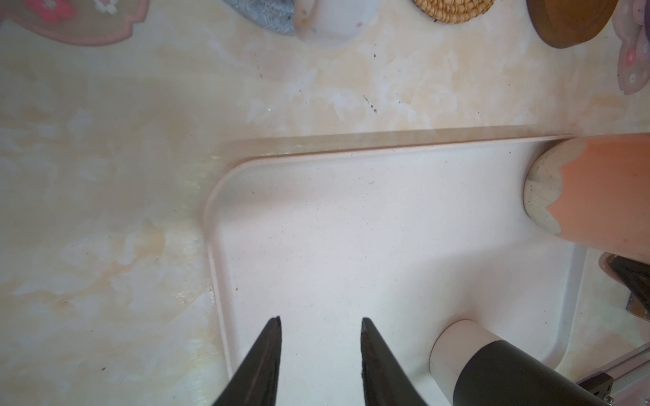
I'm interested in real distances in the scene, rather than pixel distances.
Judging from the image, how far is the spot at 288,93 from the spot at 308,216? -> 7.4 cm.
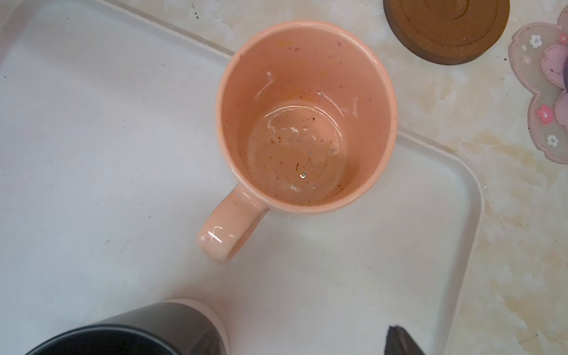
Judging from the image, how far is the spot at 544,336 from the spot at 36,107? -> 41.3 cm.
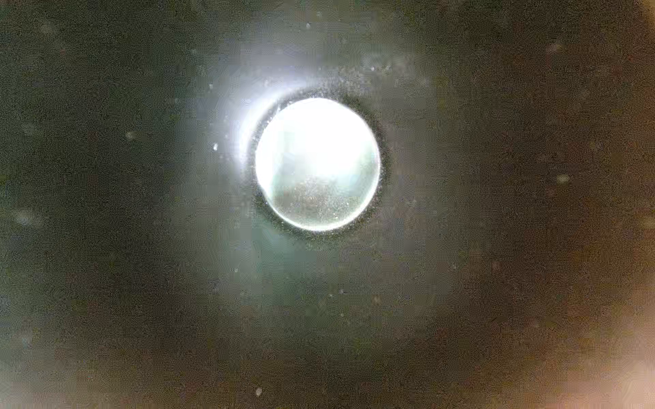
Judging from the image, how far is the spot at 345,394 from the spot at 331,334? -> 1.9 cm.
